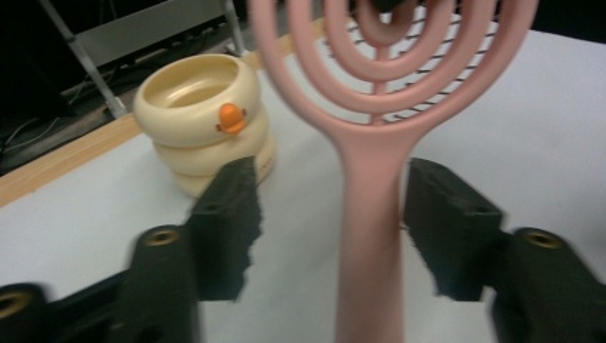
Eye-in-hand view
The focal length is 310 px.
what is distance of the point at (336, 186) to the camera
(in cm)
about 28.1 cm

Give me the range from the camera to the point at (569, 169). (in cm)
about 26.2 cm

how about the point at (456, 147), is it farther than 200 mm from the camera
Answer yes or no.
yes

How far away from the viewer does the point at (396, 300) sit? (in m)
about 0.115 m

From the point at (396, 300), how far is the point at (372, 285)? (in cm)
about 1.4 cm

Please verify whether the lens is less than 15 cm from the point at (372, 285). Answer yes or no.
yes

